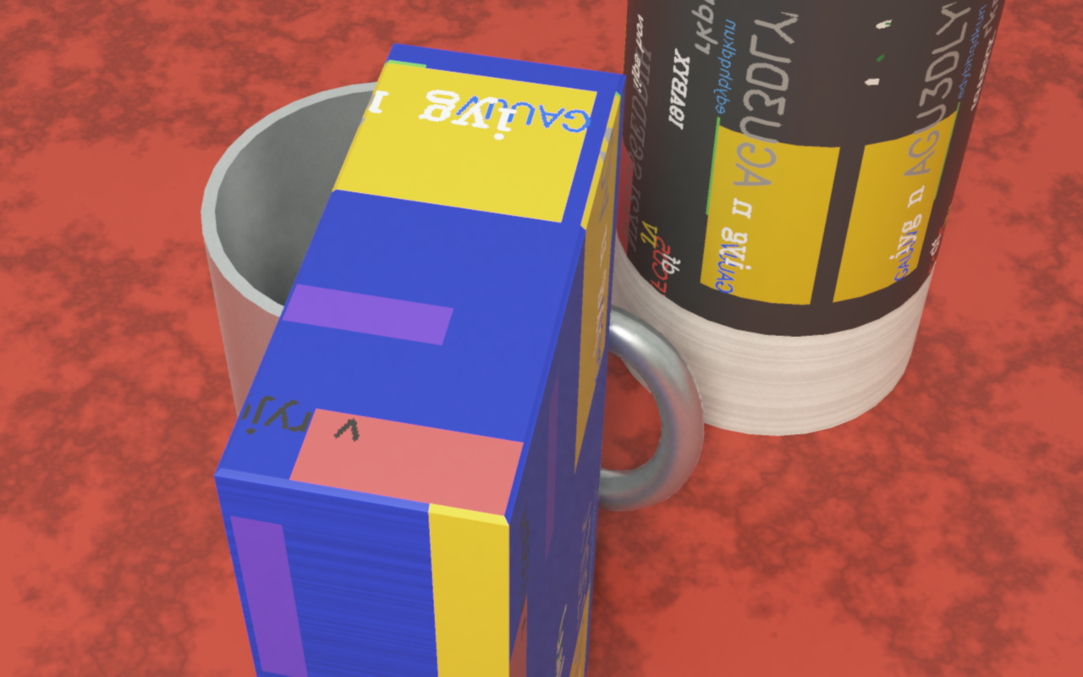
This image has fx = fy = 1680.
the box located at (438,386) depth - 23 centimeters
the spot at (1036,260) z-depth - 50 centimeters
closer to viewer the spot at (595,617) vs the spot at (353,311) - the spot at (353,311)
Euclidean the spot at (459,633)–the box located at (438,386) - 4 centimeters
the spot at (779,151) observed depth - 38 centimeters
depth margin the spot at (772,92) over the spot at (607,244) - 8 centimeters
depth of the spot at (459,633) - 23 centimeters
